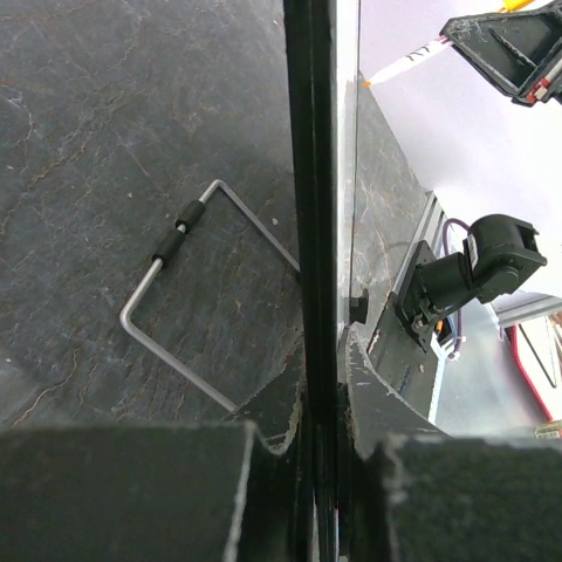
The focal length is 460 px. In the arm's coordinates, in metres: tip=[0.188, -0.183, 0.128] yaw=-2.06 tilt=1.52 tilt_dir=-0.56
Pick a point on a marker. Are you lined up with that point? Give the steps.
Marker: pixel (440, 43)
Spot straight below the gripper: (117, 423)
Gap right in the image ≈ 0.105 m
Gap up in the image ≈ 0.304 m
Image right, in the arm's axes = (cos(yaw), sin(yaw)) = (cos(-2.06), sin(-2.06)) = (-0.470, -0.883)
Image up, in the arm's axes = (-sin(yaw), cos(yaw)) = (0.883, -0.470)
Move = gap right × image right + gap up × image up = 0.105 × (-0.470, -0.883) + 0.304 × (0.883, -0.470) = (0.219, -0.236) m
Goal = tip + move = (0.188, -0.183) + (0.219, -0.236) = (0.407, -0.419) m
Distance to move = √(0.219² + (-0.236)²) = 0.322 m
Lined up (within 0.02 m)? 0.322 ≥ 0.02, so no
